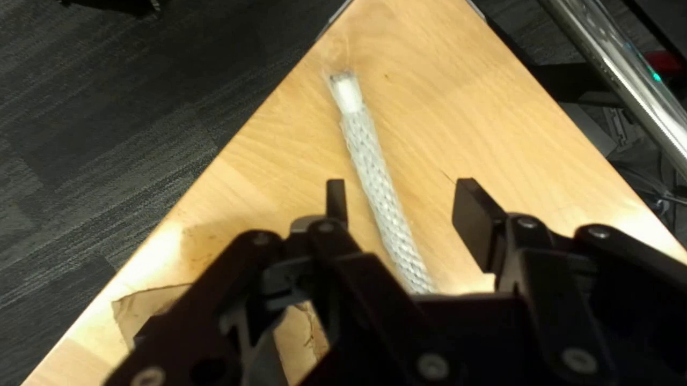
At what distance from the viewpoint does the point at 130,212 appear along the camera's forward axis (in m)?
1.124

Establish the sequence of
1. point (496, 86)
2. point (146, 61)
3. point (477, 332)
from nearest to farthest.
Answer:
point (477, 332) < point (496, 86) < point (146, 61)

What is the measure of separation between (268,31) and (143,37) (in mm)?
336

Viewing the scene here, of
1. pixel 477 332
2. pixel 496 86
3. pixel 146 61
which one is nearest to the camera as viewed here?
pixel 477 332

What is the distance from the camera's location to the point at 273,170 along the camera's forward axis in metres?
0.285

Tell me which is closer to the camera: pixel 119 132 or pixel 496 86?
pixel 496 86

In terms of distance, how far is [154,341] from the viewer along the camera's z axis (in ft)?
0.257

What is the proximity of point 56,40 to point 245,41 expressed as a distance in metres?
0.522

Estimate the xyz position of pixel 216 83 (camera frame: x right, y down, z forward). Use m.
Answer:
(-0.345, -0.298, 1.060)

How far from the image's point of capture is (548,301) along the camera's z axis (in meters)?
0.083

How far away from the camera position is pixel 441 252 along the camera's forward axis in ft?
0.961

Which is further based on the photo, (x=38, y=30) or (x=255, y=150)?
(x=38, y=30)

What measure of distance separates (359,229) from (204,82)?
3.041 feet

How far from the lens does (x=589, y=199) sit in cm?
27.8

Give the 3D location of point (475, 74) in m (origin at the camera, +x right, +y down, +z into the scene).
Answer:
(0.088, -0.080, 0.263)

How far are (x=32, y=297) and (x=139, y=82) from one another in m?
0.735

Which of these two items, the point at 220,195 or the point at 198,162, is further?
the point at 198,162

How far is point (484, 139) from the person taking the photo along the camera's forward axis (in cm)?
27.3

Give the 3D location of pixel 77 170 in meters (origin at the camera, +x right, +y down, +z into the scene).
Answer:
(-0.755, -0.069, 1.115)

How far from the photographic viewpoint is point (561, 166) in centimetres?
27.3

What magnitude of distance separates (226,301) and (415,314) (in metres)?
0.043

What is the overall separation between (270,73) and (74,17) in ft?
1.806

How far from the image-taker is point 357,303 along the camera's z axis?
0.084 metres
